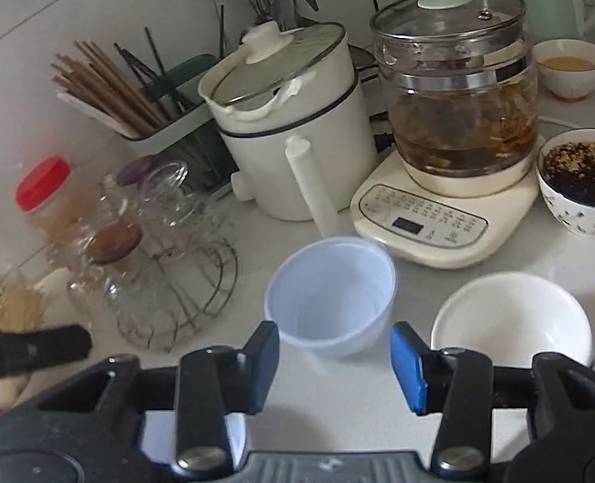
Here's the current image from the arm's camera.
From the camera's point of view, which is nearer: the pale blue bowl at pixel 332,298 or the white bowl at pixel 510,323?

white bowl

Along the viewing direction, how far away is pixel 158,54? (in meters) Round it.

0.58

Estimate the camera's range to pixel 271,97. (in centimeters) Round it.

41

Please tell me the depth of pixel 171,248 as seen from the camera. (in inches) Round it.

17

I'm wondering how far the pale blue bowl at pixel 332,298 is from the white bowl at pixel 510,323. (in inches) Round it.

7

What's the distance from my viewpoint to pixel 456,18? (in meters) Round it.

0.32

